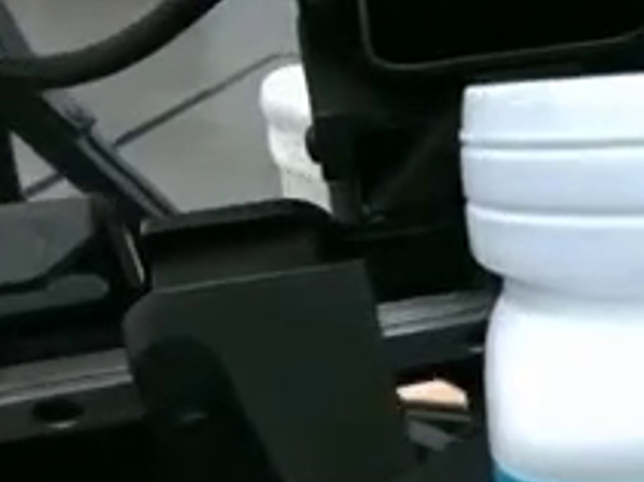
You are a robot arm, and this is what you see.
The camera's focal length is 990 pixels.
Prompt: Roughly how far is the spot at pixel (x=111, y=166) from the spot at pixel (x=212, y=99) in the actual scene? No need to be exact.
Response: About 3.74 meters, straight-line.

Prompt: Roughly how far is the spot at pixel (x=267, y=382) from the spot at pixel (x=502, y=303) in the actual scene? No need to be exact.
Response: About 0.05 meters, straight-line.

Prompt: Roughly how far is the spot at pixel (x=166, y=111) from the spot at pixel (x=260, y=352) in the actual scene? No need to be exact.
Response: About 3.99 meters, straight-line.

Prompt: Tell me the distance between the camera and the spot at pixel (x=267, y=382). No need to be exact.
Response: That's 0.12 meters.

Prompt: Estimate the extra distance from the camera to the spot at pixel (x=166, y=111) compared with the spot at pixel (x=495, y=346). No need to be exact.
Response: 3.96 meters more distance.

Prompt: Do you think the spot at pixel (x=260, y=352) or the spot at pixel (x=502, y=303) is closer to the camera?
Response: the spot at pixel (x=502, y=303)

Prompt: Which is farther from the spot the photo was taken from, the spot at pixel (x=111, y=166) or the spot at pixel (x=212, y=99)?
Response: The spot at pixel (x=212, y=99) sits farther back.

